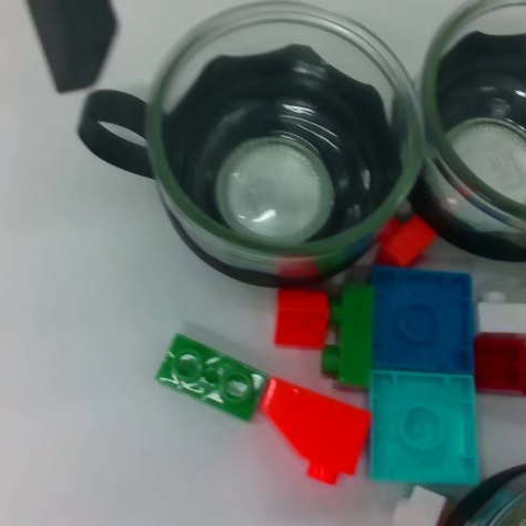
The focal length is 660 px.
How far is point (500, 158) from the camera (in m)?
0.23
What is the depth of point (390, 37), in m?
0.25
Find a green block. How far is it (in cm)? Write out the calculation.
Location: (194, 369)
Opposite edges: (165, 357), (260, 398)
Apparent size = √((260 − 165)² + (398 − 357)²) = 103 px
Actual size ≈ 3.2 cm
Distance = focal length × actual size ÷ apparent size = 660 × 3.2 ÷ 103 = 20.5 cm
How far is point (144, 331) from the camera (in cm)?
21.3
